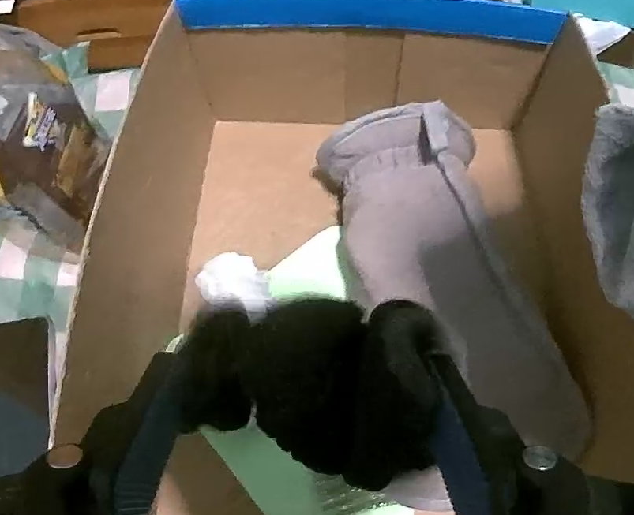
How much is the distance from the surface at [120, 496] to the surface at [7, 362]?
(A) 91 millimeters
(B) 265 millimeters
(C) 155 millimeters
Answer: B
what depth is the surface at [529, 9] at
(A) 880 millimeters
(B) 438 millimeters
(C) 218 millimeters
Answer: C
Which one is closer up, the surface at [120, 496] or the surface at [353, 48]?
(A) the surface at [353, 48]
(B) the surface at [120, 496]
Answer: B
Which object has the greater depth, the surface at [7, 362] or the surface at [478, 434]?
(A) the surface at [478, 434]
(B) the surface at [7, 362]
Answer: B
Tell me how far it is between the surface at [529, 9] and the surface at [214, 441].
(A) 288 millimeters
(B) 1016 millimeters
(C) 153 millimeters
(D) 540 millimeters
Answer: A
Using depth, how far is the surface at [478, 434] from the surface at [353, 48]?
(A) 554 millimeters
(B) 235 millimeters
(C) 361 millimeters
(D) 850 millimeters
Answer: B
So how far away from us is the surface at [605, 56] in this picture?
(A) 4179 millimeters
(B) 1005 millimeters
(C) 2049 millimeters
(D) 493 millimeters
Answer: D
